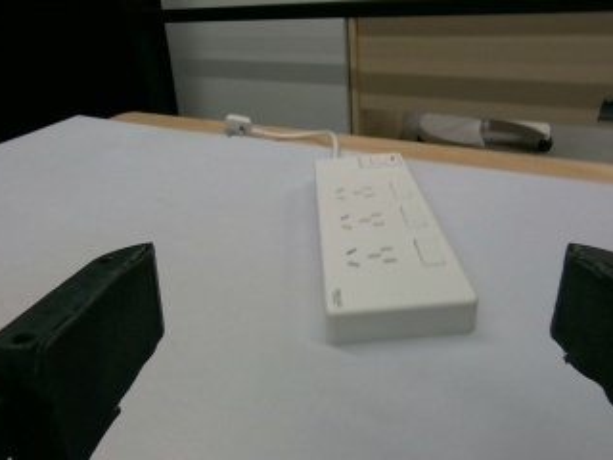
What's the range from the camera to the spot at (309, 43)? Measure in feet.
5.0 ft.

Checking: how far is the spot at (445, 41) from my camera right now? Measure in feet.
4.4 ft.

So how far away from us is the spot at (194, 252) in this picture? Measure in feet.
1.1 ft.

